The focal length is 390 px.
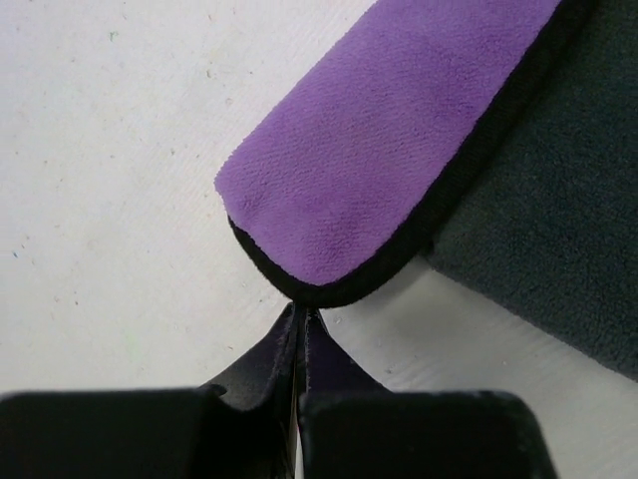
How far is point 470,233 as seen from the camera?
0.432 feet

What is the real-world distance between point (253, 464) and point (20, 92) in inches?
11.49

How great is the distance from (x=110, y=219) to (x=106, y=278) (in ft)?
0.118

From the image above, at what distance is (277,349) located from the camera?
96 mm

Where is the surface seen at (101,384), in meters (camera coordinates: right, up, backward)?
(-0.138, -0.087, -0.237)

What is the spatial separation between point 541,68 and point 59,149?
25.7 centimetres

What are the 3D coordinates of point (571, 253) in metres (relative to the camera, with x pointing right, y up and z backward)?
(0.078, -0.004, -0.123)

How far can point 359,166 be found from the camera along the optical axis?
5.27 inches

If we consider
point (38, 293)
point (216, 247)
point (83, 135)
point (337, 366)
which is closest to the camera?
point (337, 366)

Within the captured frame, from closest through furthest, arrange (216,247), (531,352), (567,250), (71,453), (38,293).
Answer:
(71,453) → (567,250) → (531,352) → (216,247) → (38,293)

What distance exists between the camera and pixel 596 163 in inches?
4.92

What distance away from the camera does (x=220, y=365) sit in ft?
0.666

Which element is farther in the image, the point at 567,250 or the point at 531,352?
the point at 531,352

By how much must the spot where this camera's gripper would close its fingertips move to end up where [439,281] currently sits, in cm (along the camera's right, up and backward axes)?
(5.5, 0.8, -1.1)

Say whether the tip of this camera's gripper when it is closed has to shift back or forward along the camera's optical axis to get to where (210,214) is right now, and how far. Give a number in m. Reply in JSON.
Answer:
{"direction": "forward", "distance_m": 0.049}

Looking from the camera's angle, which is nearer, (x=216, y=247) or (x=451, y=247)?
(x=451, y=247)

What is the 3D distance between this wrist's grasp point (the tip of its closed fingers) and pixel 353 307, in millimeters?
33

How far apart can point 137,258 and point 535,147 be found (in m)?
0.202

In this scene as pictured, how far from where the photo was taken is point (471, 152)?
0.422 ft

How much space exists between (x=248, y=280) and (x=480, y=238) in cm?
11.1

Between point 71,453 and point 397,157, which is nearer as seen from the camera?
point 71,453

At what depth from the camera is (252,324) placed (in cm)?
19.4

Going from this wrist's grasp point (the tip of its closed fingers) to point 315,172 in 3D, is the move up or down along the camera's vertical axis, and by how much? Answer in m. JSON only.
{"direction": "up", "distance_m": 0.049}

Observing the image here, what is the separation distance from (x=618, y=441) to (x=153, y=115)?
9.95 inches

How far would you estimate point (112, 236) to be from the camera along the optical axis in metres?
0.224

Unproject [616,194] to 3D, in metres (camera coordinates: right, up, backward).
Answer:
(0.093, 0.016, -0.122)

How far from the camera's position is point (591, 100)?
0.126 m
